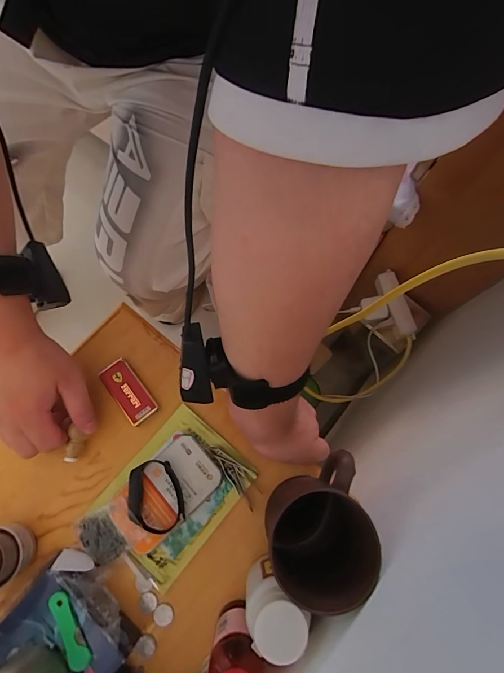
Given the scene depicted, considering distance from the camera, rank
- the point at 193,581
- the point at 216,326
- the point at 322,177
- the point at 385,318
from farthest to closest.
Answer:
the point at 216,326
the point at 385,318
the point at 193,581
the point at 322,177

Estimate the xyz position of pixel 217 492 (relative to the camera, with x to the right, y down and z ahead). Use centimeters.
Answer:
(-3.7, 16.5, 36.4)

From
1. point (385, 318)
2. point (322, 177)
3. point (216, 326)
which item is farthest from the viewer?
point (216, 326)

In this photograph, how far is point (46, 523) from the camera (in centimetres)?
35.7

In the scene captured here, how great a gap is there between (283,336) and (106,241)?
0.33 metres

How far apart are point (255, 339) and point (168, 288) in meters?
0.28

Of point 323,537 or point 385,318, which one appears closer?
point 323,537

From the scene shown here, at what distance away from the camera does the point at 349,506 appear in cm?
26.3

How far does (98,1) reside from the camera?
38.4 cm

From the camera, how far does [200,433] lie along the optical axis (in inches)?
14.96

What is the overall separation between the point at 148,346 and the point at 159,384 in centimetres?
4.8

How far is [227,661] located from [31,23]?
25.98 inches

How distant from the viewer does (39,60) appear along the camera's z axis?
42.6cm

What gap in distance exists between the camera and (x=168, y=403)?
15.32 inches

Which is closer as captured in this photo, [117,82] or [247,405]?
[247,405]

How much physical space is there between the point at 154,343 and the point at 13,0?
399 mm

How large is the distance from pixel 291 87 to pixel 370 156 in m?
0.05

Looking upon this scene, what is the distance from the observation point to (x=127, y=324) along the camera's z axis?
42.0cm

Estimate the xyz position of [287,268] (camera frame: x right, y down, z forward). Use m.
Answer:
(0.020, -0.039, 0.195)

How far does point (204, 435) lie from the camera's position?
14.95 inches

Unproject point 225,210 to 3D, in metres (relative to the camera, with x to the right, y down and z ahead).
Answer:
(-0.016, -0.074, 0.203)

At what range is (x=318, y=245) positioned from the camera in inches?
7.20

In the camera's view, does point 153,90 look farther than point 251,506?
Yes
